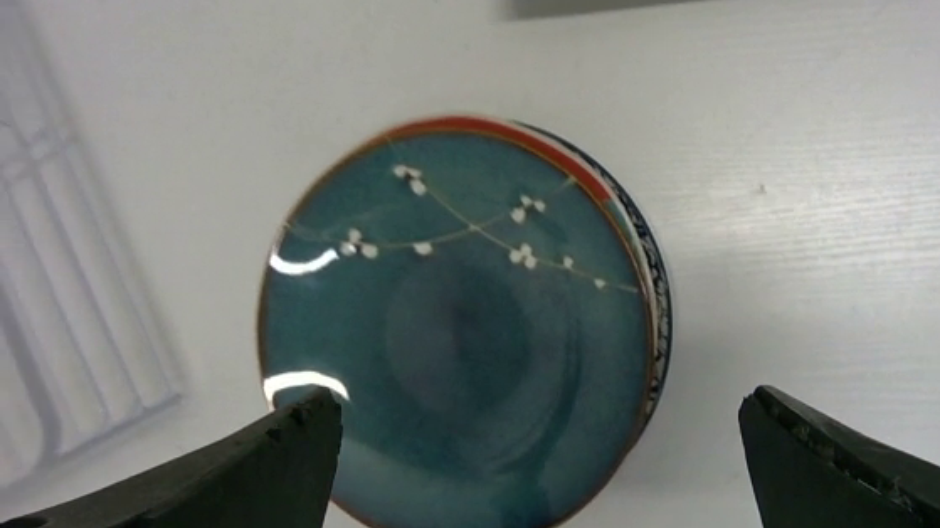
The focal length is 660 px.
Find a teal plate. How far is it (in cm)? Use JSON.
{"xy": [458, 285], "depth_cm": 34.4}
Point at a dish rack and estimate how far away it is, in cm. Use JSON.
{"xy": [88, 367], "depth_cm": 44.9}
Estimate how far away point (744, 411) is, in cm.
14.9
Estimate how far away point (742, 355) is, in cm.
33.6
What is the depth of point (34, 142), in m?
0.449
